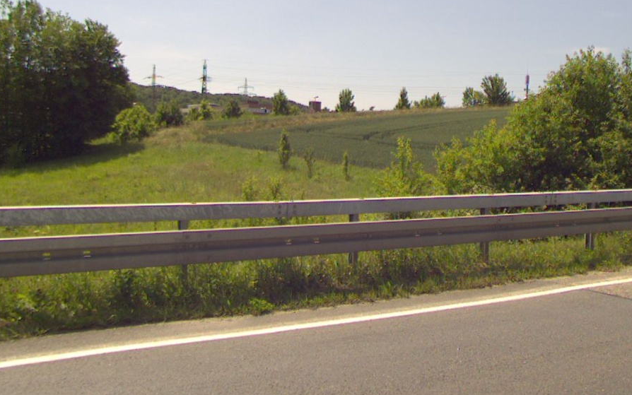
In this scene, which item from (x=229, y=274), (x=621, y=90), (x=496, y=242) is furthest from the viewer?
(x=621, y=90)

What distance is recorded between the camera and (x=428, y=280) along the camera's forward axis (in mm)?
7780

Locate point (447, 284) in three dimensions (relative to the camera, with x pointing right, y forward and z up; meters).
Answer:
(1.46, 7.81, -0.92)

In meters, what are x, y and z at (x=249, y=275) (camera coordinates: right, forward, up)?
(-0.70, 7.27, -0.77)

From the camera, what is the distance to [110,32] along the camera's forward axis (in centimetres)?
7604

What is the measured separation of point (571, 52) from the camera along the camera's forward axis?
94.6 ft

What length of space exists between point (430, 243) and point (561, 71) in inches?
936

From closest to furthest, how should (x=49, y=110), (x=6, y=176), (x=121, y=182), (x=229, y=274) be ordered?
(x=229, y=274) < (x=121, y=182) < (x=6, y=176) < (x=49, y=110)

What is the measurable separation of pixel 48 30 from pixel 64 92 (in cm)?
635

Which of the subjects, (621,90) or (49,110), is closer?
(621,90)

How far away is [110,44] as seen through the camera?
75776mm

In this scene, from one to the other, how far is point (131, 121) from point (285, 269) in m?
74.2

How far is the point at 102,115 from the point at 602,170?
57813 millimetres

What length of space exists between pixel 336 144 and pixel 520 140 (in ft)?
105

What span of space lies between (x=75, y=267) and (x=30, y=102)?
73668 mm

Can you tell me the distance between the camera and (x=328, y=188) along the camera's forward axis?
1719 inches

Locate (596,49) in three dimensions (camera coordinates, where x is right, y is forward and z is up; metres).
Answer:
(11.27, 27.69, 5.72)

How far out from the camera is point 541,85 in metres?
29.2

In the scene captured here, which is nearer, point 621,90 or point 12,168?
point 621,90

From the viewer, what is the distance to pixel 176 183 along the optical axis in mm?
48088

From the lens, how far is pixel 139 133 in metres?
77.6

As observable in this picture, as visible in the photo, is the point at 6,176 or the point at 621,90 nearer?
the point at 621,90

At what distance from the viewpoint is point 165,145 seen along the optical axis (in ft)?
226
